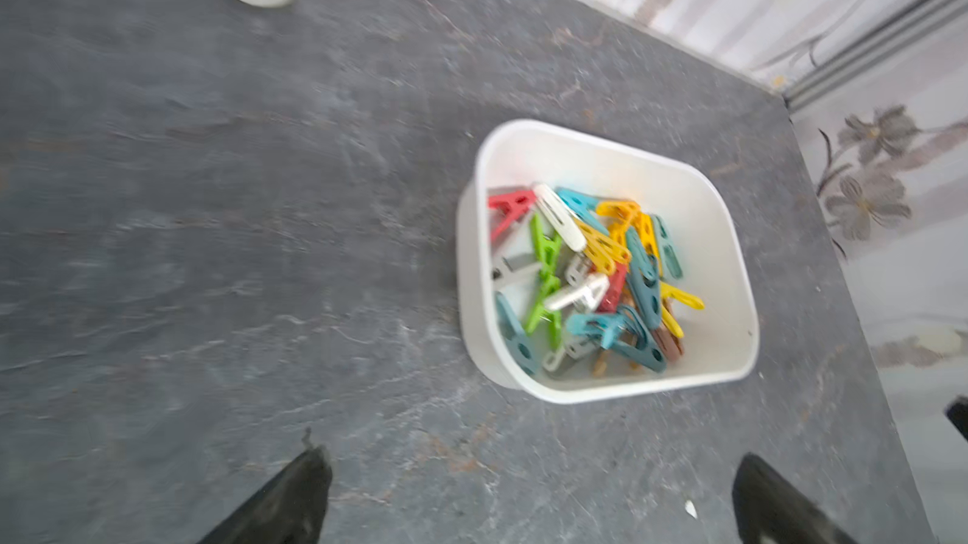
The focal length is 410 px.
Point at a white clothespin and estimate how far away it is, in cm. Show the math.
Location: (558, 215)
Endpoints: (535, 185), (584, 248)
Apparent span = √((584 - 535)² + (248 - 185)²) = 80 px
Actual span ≈ 5.9 cm
Depth = focal length · actual span / apparent span = 410 · 5.9 / 80 = 30.2 cm
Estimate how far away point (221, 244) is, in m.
0.21
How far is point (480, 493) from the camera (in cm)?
23.9
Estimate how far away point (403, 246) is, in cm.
26.2
